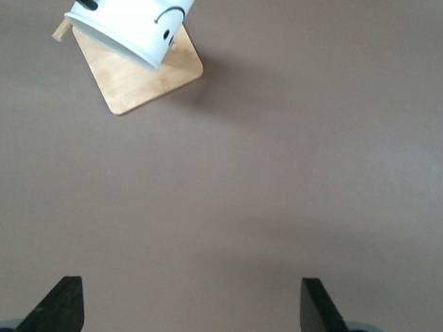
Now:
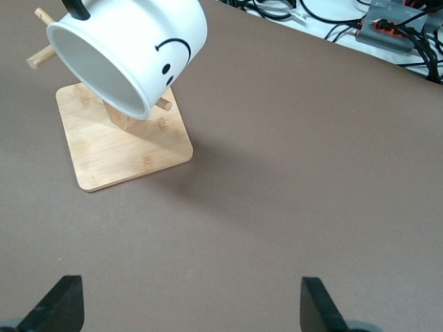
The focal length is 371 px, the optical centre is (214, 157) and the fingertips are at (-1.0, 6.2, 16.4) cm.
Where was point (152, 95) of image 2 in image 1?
[158, 57]
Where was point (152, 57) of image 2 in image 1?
[153, 29]
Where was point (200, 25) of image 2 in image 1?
out of view
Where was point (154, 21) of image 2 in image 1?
out of view
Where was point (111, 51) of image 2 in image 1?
[119, 34]
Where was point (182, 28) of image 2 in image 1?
out of view
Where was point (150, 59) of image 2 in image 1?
[151, 31]
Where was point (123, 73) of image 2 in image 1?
[132, 50]
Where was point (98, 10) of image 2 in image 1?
out of view
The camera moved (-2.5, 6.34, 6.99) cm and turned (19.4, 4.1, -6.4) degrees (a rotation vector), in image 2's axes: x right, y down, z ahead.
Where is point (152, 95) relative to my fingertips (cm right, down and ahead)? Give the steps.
Match in image 1: (158, 57)
Lens distortion: small
Without the rotation = (158, 57) rotated by (-19.4, -4.1, 6.4) degrees = (137, 177)
Disparity in y = 177 - 95 = 82 px
Pixels from centre = 177 - 157 = 20 px
Depth = (focal length * move down - pixels from centre * move ahead) / disparity = (371 * 6.34 - 20 * 6.99) / 82 = (2352.14 - 139.8) / 82 = 2212.34 / 82 = 27.0 cm
Right of the camera = (x - centre x) * depth / focal length = (152 - 214) * 27.0 / 371 = -4.5 cm
Down from the camera = (y - centre y) * depth / focal length = (95 - 157) * 27.0 / 371 = -4.5 cm
From the fingertips = (right, down, depth) - fingertips = (-4.5, -4.5, 27.0) - (-1.0, 6.2, 16.4) = (-3.5, -10.7, 10.6) cm
Would closing now pinch that exact spot? no
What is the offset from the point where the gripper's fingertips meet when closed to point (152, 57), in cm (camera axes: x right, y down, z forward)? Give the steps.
Match in image 1: (153, 29)
Lens distortion: small
Without the rotation = (153, 29) rotated by (-19.4, -4.1, 6.4) degrees = (137, 151)
Disparity in y = 151 - 57 = 94 px
Pixels from centre = 151 - 157 = -6 px
Depth = (focal length * move down - pixels from centre * move ahead) / disparity = (371 * 6.34 - (-6) * 6.99) / 94 = (2352.14 - (-41.94)) / 94 = 2394.08 / 94 = 25.5 cm
Right of the camera = (x - centre x) * depth / focal length = (152 - 214) * 25.5 / 371 = -4.3 cm
Down from the camera = (y - centre y) * depth / focal length = (57 - 157) * 25.5 / 371 = -6.9 cm
From the fingertips = (right, down, depth) - fingertips = (-4.3, -6.9, 25.5) - (-1.0, 6.2, 16.4) = (-3.3, -13.1, 9.1) cm
Would closing now pinch that exact spot? no
